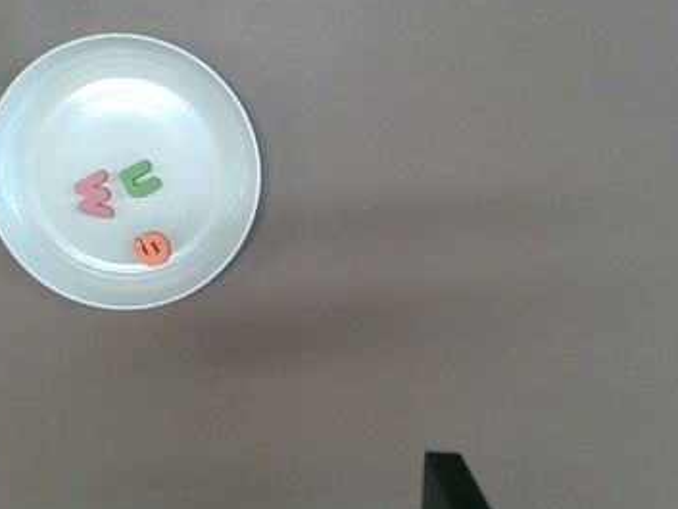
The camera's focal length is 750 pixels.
Does pixel column 287, row 48 sit beyond the 300 mm mark from the camera?
Yes

How far off is pixel column 548, row 27 from whoever took this picture in mm?
547 mm

Distance from pixel column 582, row 471 to pixel column 60, row 198 in mm?
458 mm

Which object has the greater depth, pixel column 60, row 198 or pixel column 582, row 471?
Pixel column 582, row 471

Say how far pixel column 287, row 48 is from pixel column 98, row 408. Give it in mm.
311 mm

